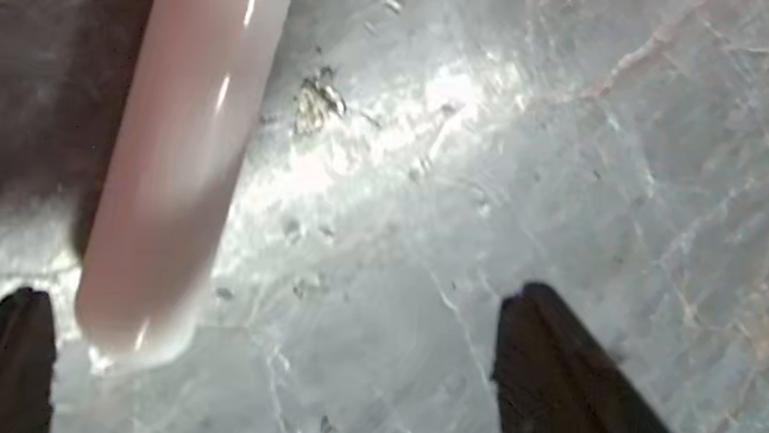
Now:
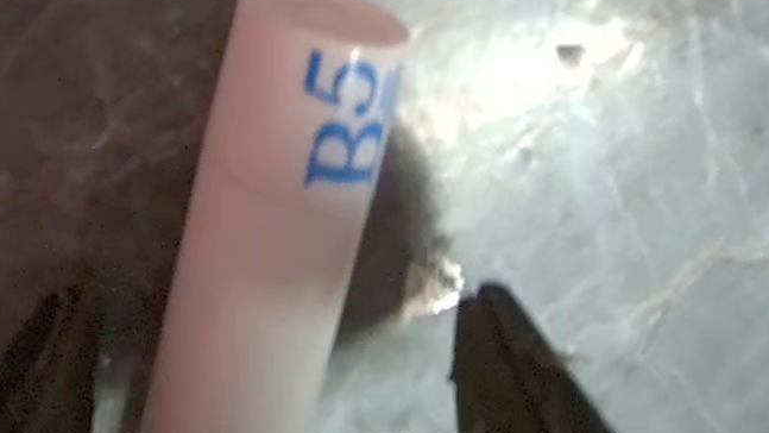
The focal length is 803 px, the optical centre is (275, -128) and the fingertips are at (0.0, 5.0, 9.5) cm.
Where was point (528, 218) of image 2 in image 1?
[393, 55]
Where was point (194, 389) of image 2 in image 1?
[156, 149]
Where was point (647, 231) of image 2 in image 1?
[482, 72]
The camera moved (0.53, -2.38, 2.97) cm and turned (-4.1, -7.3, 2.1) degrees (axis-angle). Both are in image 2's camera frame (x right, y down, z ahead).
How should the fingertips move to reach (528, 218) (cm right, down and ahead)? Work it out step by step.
Same point in image 1: (393, 55)
Lens distortion: small
Without the rotation = (393, 55) rotated by (4.1, 7.3, -2.1) degrees = (504, -7)
Disparity in y = -7 − 218 = -225 px
Pixels from centre = -7 − (-128) = 121 px
Depth = (focal length × move down − pixels from centre × move ahead) ÷ disparity = (803 × (-2.38) − 121 × 2.97) ÷ (-225) = (-1911.14 − 359.37) ÷ (-225) = -2270.51 ÷ (-225) = 10.1 cm
Right of the camera ≈ 3.2 cm
Down from the camera ≈ 4.1 cm
Offset = (right, down, depth) − fingertips = (3.2, 4.1, 10.1) − (0.0, 5.0, 9.5) = (3.2, -0.9, 0.6) cm
Between the fingers? maybe
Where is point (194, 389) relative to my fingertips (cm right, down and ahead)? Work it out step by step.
Same point in image 1: (156, 149)
Lens distortion: small
Without the rotation = (156, 149) rotated by (4.1, 7.3, -2.1) degrees = (269, 86)
Disparity in y = 86 − 389 = -303 px
Pixels from centre = 86 − (-128) = 214 px
Depth = (focal length × move down − pixels from centre × move ahead) ÷ disparity = (803 × (-2.38) − 214 × 2.97) ÷ (-303) = (-1911.14 − 635.58) ÷ (-303) = -2546.72 ÷ (-303) = 8.4 cm
Right of the camera ≈ -0.9 cm
Down from the camera ≈ 5.1 cm
Offset = (right, down, depth) − fingertips = (-0.9, 5.1, 8.4) − (0.0, 5.0, 9.5) = (-0.9, 0.1, -1.1) cm
Between the fingers? yes
